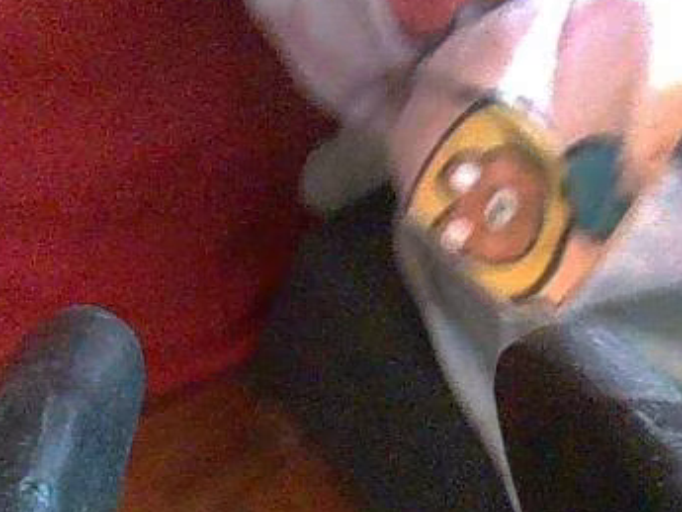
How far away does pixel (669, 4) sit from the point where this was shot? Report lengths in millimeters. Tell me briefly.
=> Seen from the camera, pixel (669, 4) lies at a depth of 324 millimeters.
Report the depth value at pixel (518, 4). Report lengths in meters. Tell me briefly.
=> The depth of pixel (518, 4) is 0.342 meters.
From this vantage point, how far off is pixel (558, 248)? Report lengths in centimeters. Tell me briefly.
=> The estimated depth of pixel (558, 248) from the camera is 31.2 centimeters.
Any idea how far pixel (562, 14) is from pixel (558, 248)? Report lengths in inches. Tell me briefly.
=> The actual distance between pixel (562, 14) and pixel (558, 248) is close to 3.8 inches.
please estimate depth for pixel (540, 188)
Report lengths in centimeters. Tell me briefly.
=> Pixel (540, 188) appears at a camera distance of 31.9 centimeters.
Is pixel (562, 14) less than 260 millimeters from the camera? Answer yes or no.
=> No
